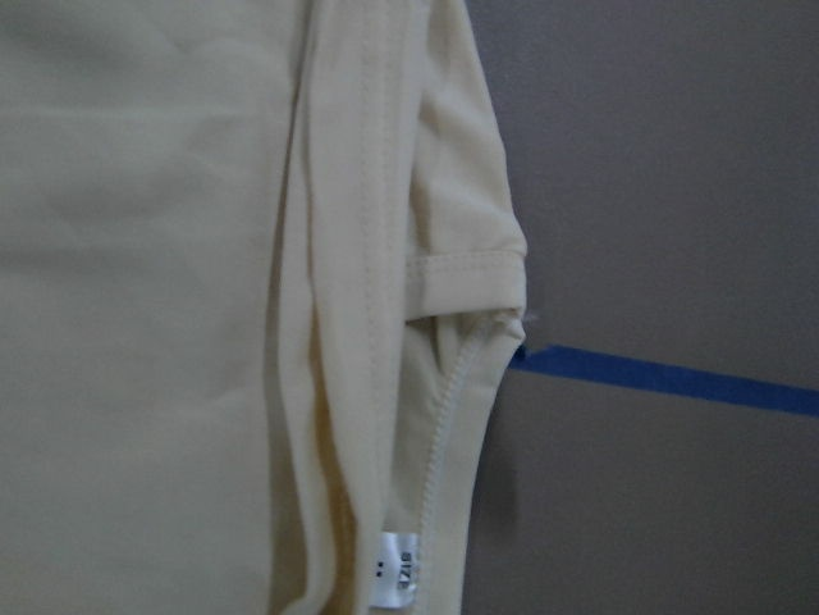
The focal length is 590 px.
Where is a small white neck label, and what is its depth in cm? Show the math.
Pixel: (397, 564)
Edge pixels: (376, 568), (416, 572)
Span in the image = sqrt((416 - 376)^2 + (572 - 568)^2) = 40 px
Actual span: about 1.1 cm
Distance = focal length * actual span / span in the image = 590 * 1.1 / 40 = 16.2 cm
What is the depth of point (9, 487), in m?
0.134
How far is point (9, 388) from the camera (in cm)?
13.5
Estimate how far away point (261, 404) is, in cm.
15.4
